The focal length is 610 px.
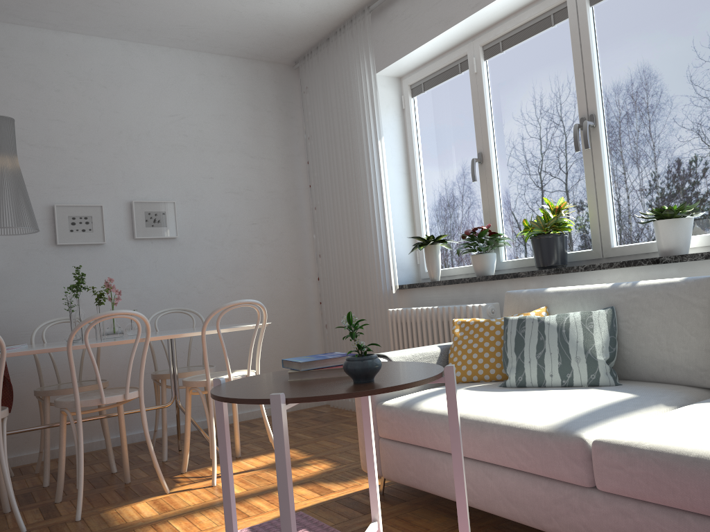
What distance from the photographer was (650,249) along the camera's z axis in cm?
296

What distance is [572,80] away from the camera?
10.9ft

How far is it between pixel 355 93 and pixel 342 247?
1.14 m

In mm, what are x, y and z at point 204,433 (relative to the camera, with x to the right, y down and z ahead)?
(-835, 871, 3403)

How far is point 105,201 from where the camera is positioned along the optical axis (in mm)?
4351

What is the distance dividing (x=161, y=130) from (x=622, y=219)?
3.28m

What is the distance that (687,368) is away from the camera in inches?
87.1

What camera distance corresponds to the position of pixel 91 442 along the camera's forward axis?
4.17 m

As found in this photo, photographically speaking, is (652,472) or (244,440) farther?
(244,440)

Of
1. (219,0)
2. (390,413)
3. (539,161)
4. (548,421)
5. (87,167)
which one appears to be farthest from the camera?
(87,167)

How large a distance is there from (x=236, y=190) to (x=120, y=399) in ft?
7.73

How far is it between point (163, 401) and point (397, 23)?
2885 millimetres

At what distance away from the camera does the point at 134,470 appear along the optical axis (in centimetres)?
353

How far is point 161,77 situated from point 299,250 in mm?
1712

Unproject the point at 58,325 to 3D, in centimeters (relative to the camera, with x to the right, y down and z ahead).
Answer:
(-199, 33, 413)

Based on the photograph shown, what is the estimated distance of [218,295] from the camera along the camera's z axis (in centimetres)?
476

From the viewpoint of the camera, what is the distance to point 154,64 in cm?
462

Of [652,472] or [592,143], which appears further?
[592,143]

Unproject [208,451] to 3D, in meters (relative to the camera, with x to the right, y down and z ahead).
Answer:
(-0.92, 1.09, 3.85)

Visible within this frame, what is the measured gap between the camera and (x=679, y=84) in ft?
9.31

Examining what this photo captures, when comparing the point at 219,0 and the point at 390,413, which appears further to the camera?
the point at 219,0

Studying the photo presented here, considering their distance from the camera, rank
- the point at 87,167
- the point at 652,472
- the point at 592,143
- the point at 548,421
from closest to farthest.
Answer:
the point at 652,472 → the point at 548,421 → the point at 592,143 → the point at 87,167

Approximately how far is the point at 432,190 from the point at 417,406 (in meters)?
2.24
